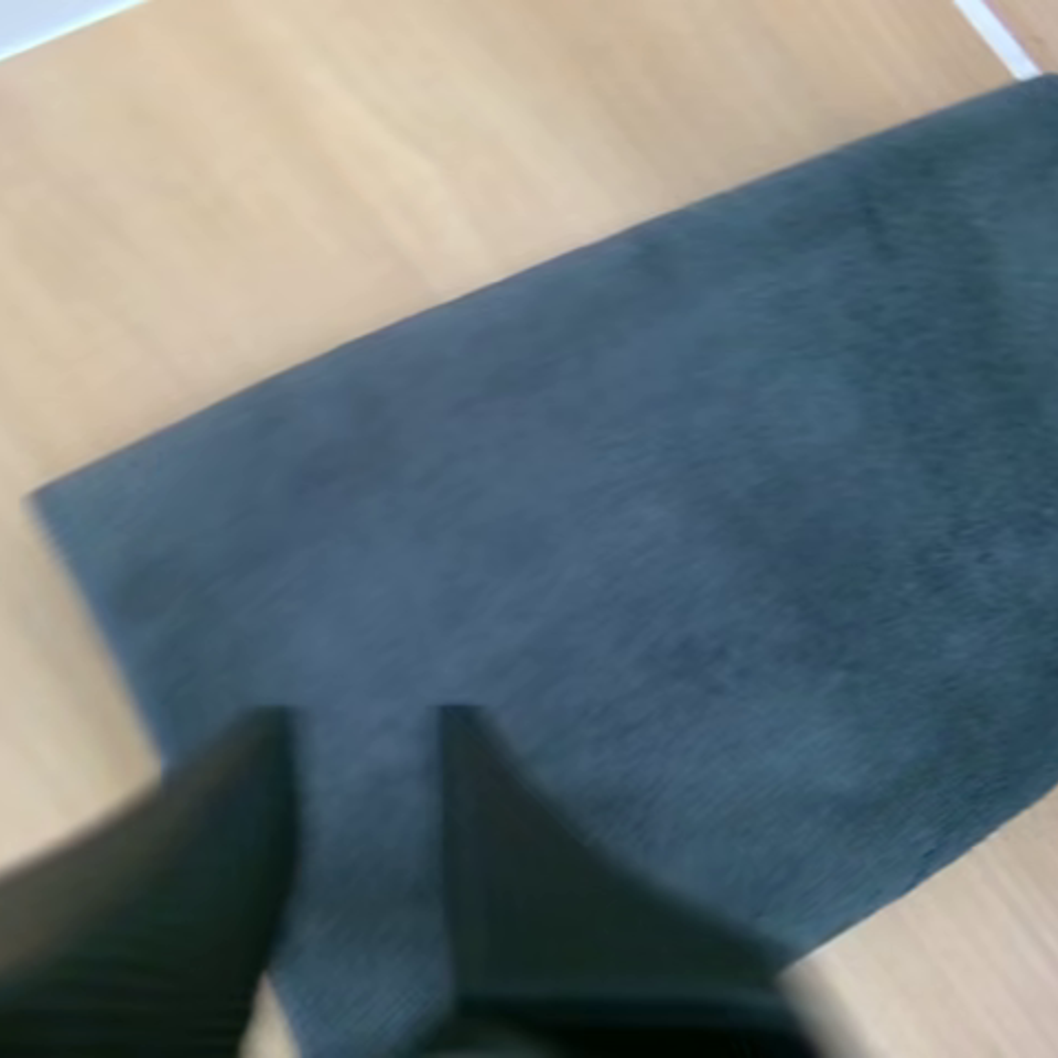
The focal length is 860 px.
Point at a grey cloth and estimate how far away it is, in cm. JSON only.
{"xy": [754, 497], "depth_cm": 24.4}
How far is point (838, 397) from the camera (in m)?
0.260
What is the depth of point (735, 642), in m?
0.229
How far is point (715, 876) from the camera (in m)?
0.213
